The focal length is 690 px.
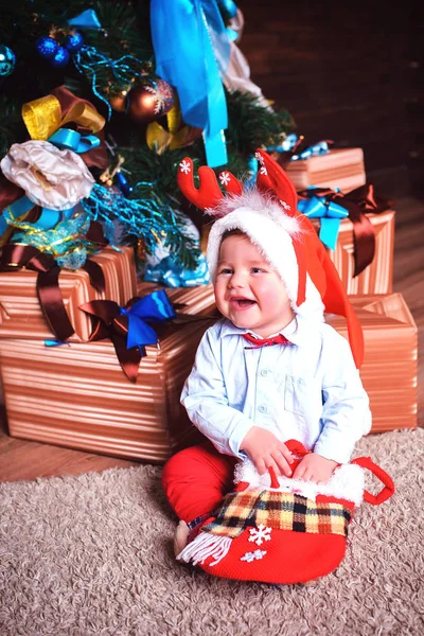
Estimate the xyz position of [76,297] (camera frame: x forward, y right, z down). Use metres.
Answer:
(1.35, -0.26, -0.04)

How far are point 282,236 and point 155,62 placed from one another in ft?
1.99

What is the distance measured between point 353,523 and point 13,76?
113 centimetres

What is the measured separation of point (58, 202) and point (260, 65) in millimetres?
1749

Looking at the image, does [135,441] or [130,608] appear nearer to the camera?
[130,608]

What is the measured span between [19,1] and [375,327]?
0.91m

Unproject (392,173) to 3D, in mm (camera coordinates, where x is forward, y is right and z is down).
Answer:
(3410, 893, -715)

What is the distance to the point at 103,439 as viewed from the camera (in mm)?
1422

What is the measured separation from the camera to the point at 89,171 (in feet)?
4.63

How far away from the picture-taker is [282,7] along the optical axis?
2834 millimetres

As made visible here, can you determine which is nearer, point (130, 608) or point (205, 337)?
point (130, 608)

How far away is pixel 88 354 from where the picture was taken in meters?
1.37

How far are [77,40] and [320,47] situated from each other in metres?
1.92

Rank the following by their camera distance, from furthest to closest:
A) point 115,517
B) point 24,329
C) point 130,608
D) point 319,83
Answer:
point 319,83, point 24,329, point 115,517, point 130,608

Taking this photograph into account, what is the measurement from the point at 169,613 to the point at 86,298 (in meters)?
0.63

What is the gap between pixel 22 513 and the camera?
1.22m

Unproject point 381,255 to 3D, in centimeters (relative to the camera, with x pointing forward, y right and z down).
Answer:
(179, 44, -16)

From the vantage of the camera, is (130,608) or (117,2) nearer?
(130,608)

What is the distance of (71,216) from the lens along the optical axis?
1.44 meters

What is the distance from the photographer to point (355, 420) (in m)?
1.11

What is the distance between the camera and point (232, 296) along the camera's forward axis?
1.12 m

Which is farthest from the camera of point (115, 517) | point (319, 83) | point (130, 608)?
point (319, 83)

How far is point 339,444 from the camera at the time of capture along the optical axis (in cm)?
109
